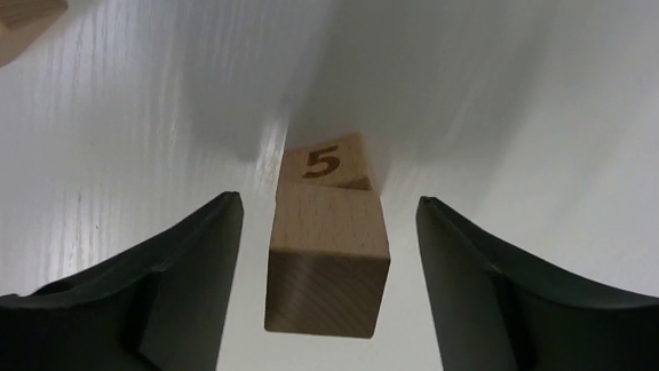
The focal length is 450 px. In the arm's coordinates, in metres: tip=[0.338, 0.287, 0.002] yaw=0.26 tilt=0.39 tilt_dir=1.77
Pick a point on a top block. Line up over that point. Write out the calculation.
Top block: pixel (336, 163)
Where the gripper would land: (324, 210)
Gap right in the picture ≈ 0.004 m
Gap up in the picture ≈ 0.015 m
Picture right, in the arm's axes = (cos(yaw), sin(yaw)) = (cos(0.26), sin(0.26)) = (0.966, 0.257)
Picture up, in the arm's axes = (-sin(yaw), cos(yaw)) = (-0.257, 0.966)
Move = gap right × picture right + gap up × picture up = 0.004 × (0.966, 0.257) + 0.015 × (-0.257, 0.966) = (0.000, 0.016) m
Target = tip + move = (0.338, 0.287) + (0.000, 0.016) = (0.338, 0.303) m
Length of the move = √(0.000² + 0.016²) = 0.016 m
Already lined up (within 0.02 m)? 0.016 < 0.02, so yes
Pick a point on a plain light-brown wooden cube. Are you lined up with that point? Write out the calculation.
Plain light-brown wooden cube: pixel (8, 7)
Where the gripper would land: (324, 210)
Gap right in the picture ≈ -0.081 m
Gap up in the picture ≈ 0.066 m
Picture right, in the arm's axes = (cos(yaw), sin(yaw)) = (cos(0.26), sin(0.26)) = (0.966, 0.257)
Picture up, in the arm's axes = (-sin(yaw), cos(yaw)) = (-0.257, 0.966)
Move = gap right × picture right + gap up × picture up = -0.081 × (0.966, 0.257) + 0.066 × (-0.257, 0.966) = (-0.095, 0.043) m
Target = tip + move = (0.338, 0.287) + (-0.095, 0.043) = (0.243, 0.330) m
Length of the move = √((-0.095)² + 0.043²) = 0.104 m
Lined up (within 0.02 m)? 0.104 ≥ 0.02, so no
